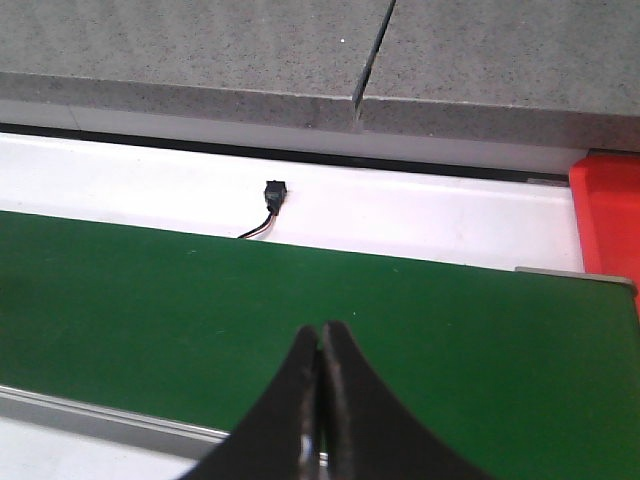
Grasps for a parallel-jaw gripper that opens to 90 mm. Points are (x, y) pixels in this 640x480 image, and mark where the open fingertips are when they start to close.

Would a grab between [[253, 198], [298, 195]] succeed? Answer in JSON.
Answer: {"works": true}

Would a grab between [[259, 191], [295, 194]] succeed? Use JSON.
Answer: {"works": true}

